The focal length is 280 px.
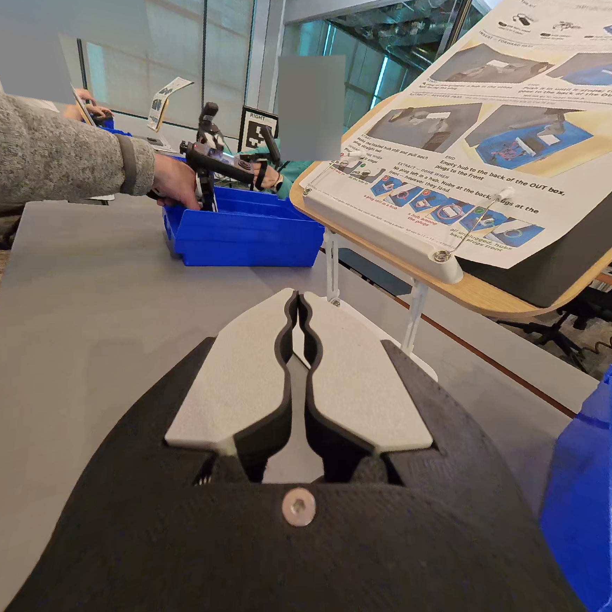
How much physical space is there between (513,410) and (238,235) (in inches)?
18.90

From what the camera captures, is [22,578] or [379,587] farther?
[22,578]

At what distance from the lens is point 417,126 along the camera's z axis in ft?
1.139

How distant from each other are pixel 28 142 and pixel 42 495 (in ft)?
1.340

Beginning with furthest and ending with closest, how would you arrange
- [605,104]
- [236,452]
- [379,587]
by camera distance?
[605,104]
[236,452]
[379,587]

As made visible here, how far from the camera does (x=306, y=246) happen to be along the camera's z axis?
1.865 ft

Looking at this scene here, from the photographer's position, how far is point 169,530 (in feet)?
0.150

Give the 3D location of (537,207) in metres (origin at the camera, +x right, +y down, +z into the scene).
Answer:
(0.184, -0.078, 0.232)

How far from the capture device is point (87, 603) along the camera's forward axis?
0.038 m

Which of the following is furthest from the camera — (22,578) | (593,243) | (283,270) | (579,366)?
(579,366)

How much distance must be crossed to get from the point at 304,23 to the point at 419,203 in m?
6.055

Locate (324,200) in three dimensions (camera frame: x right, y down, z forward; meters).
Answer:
(0.019, -0.118, 0.319)

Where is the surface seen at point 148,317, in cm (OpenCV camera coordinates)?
(-20.1, 1.5, 35.2)

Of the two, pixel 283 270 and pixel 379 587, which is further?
pixel 283 270

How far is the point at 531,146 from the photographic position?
264 millimetres

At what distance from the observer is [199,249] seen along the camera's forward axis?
484mm

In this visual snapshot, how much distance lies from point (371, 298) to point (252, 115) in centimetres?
179.1

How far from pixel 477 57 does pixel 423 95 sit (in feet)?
0.282

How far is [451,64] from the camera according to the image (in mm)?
388

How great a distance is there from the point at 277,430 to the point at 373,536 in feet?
0.101

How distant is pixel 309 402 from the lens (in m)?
0.074

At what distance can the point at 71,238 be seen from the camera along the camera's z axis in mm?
480
